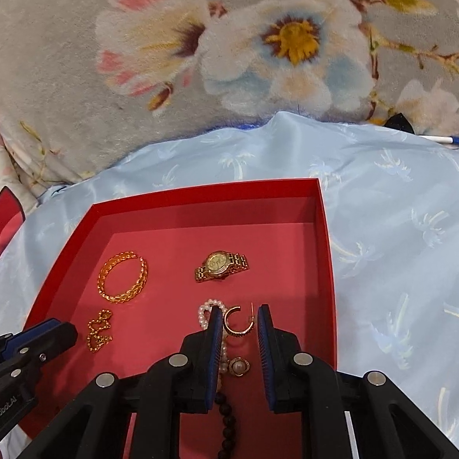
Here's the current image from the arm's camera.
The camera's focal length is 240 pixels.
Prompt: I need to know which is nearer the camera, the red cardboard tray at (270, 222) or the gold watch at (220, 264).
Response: The gold watch is closer.

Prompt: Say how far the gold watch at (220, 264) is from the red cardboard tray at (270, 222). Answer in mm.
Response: I get 65 mm.

